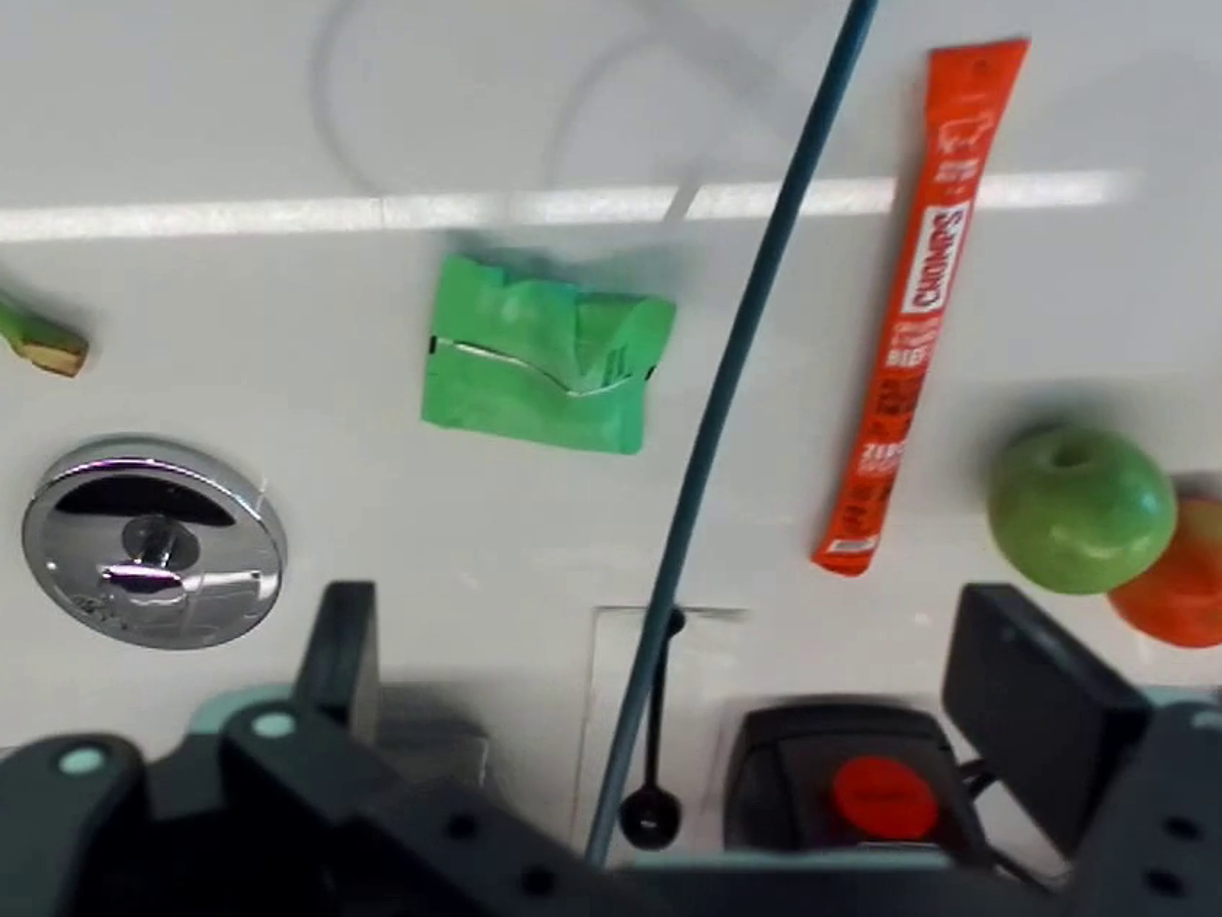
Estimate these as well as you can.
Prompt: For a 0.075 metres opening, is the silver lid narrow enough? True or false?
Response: false

